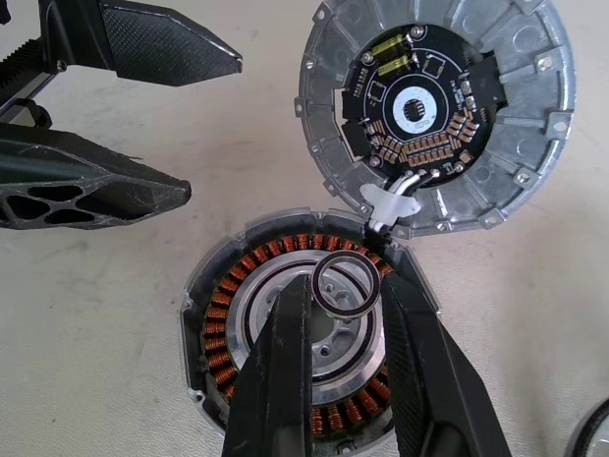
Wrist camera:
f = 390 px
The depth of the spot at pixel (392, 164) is 11.4 centimetres.
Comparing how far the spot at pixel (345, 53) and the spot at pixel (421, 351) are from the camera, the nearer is the spot at pixel (421, 351).
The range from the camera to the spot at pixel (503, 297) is 15.2 centimetres.
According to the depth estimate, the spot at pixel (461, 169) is 10.6 centimetres from the camera.
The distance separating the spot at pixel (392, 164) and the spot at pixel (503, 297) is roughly 8.0 centimetres.
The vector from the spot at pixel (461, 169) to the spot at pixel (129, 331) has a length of 13.6 centimetres.
